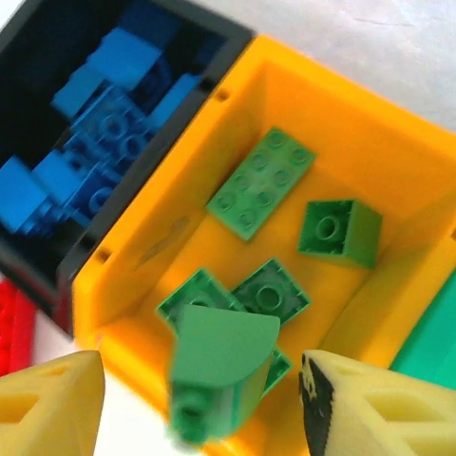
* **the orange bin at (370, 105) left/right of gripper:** Right
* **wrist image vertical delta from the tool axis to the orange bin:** Up 5.0 cm
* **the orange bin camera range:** 15.6 cm
